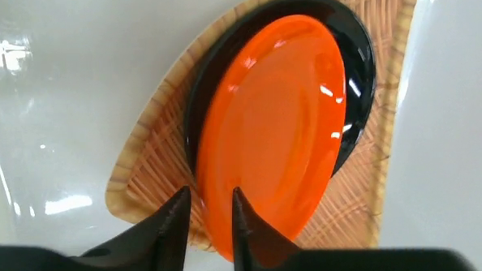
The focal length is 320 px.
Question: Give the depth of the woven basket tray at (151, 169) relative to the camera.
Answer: 182 millimeters.

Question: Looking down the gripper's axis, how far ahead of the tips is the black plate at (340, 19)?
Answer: 107 millimeters.

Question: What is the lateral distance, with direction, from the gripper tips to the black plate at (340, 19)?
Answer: 78 millimeters to the right.

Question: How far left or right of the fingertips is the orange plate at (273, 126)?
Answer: 37 millimeters to the right.

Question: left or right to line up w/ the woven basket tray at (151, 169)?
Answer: Left.

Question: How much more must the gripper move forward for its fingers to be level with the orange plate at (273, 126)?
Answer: 53 millimeters.

